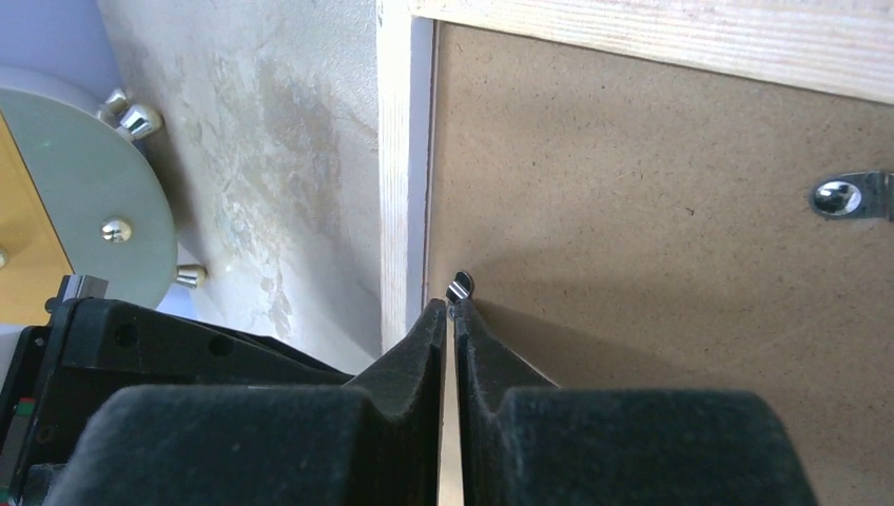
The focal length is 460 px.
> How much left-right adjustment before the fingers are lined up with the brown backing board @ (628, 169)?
right: 4.0 centimetres
